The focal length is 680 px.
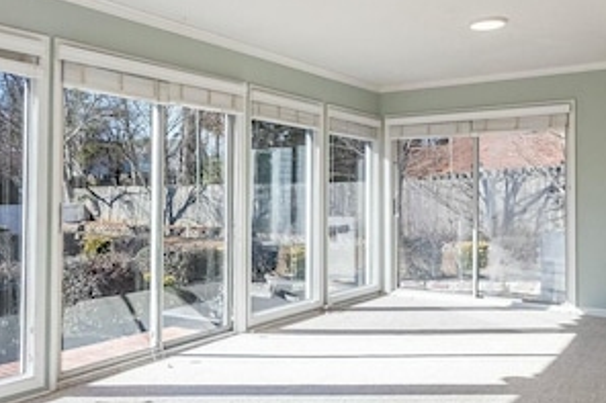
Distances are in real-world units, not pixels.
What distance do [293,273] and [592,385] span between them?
2892mm

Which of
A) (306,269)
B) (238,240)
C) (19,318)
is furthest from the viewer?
(306,269)

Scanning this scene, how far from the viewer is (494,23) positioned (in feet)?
17.1

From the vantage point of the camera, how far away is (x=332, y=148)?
7.16 meters

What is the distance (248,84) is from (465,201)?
3123 mm

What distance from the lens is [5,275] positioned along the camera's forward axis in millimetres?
3613

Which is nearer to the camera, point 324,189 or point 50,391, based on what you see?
point 50,391

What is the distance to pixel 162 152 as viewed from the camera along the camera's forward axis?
4.79 meters

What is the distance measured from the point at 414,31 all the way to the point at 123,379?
3.36 m

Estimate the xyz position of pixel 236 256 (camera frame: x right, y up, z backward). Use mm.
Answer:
(-567, -463, -5604)

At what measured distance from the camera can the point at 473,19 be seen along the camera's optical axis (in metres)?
5.07

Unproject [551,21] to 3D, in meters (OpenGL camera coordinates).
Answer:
(1.73, 1.28, -5.23)

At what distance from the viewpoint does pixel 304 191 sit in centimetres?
674

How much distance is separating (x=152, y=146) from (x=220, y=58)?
1090mm

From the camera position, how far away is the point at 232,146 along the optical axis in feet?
18.4

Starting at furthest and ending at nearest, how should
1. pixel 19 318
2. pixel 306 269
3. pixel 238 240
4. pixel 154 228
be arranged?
1. pixel 306 269
2. pixel 238 240
3. pixel 154 228
4. pixel 19 318

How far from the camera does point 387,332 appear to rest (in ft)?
19.2

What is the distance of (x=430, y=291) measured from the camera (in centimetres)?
794

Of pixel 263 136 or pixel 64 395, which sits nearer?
pixel 64 395

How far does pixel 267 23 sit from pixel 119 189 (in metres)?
1.65

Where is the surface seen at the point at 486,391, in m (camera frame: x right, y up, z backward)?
(1.06, -1.13, -4.17)

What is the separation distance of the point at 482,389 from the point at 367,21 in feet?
8.61
